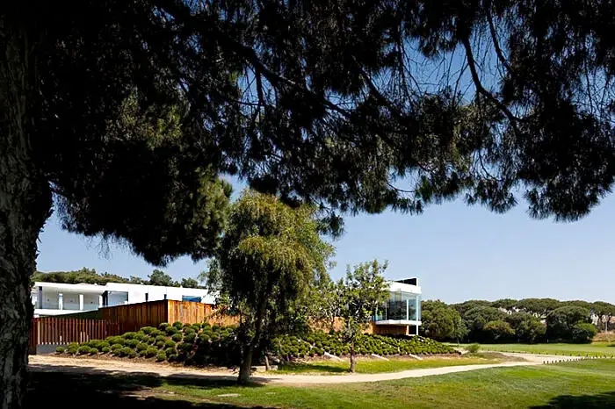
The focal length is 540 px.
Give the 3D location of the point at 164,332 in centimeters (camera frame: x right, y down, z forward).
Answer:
(-531, 475, 2000)

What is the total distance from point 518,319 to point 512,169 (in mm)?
64825

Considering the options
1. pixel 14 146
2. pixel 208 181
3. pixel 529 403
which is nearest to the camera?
pixel 14 146

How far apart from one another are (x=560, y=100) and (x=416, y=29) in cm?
172

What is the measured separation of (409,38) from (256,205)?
28.1 ft

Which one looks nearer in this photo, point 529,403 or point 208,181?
point 208,181

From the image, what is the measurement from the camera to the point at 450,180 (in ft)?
23.9

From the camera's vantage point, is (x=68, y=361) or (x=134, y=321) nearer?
(x=68, y=361)

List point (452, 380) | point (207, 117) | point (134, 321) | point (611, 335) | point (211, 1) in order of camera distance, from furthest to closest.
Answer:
point (611, 335)
point (134, 321)
point (452, 380)
point (207, 117)
point (211, 1)

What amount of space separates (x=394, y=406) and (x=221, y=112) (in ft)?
22.9

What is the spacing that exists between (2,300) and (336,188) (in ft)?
16.0

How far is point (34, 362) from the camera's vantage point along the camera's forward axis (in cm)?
1730

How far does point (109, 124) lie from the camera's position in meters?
8.34

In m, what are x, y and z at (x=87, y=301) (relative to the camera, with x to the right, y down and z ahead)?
(-19.08, 8.42, 46.62)

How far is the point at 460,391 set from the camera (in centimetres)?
1393

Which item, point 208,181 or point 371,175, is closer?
point 371,175

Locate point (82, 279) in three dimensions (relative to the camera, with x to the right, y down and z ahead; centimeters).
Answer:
(-2569, 856, 6131)

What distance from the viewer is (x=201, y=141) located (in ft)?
27.2

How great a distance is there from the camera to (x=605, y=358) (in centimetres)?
3247

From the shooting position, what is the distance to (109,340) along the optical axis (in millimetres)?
19859

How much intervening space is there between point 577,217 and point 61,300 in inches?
1760

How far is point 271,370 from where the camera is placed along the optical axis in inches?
691

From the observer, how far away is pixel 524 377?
59.7 ft
